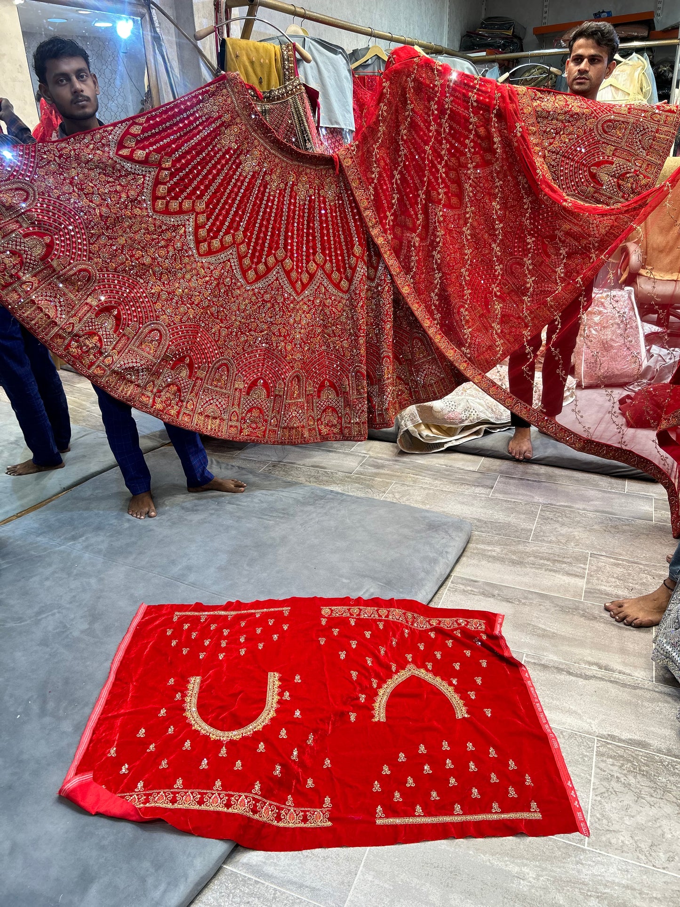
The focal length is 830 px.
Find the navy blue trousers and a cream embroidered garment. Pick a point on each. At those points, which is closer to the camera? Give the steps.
Navy blue trousers: at (133, 451), depth ≈ 268.5 cm
Cream embroidered garment: at (460, 414), depth ≈ 324.1 cm
Comparison: 268.5 < 324.1
Answer: navy blue trousers
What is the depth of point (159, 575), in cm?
240.4
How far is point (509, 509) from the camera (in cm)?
277.4
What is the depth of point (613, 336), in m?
2.287
